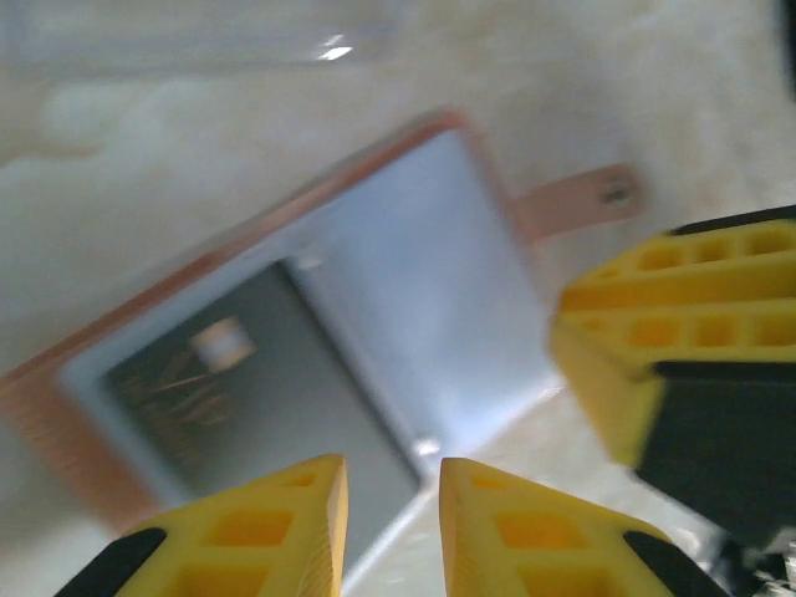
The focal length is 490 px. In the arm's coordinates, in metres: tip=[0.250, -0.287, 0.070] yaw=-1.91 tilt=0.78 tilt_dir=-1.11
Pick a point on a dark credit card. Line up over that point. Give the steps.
Dark credit card: at (236, 399)
Spot straight below the gripper: (293, 437)
Error right in the image ≈ -0.015 m
Error up in the image ≈ 0.010 m
Image right, in the arm's axes = (cos(yaw), sin(yaw)) = (cos(-1.91), sin(-1.91)) = (-0.333, -0.943)
Image up, in the arm's axes = (-sin(yaw), cos(yaw)) = (0.943, -0.333)
Move = error right × image right + error up × image up = -0.015 × (-0.333, -0.943) + 0.010 × (0.943, -0.333) = (0.014, 0.011) m
New position = tip + move = (0.250, -0.287) + (0.014, 0.011) = (0.264, -0.276) m
Distance to move = √(0.014² + 0.011²) = 0.018 m
Lined up before the move (within 0.02 m)? 0.018 < 0.02, so yes
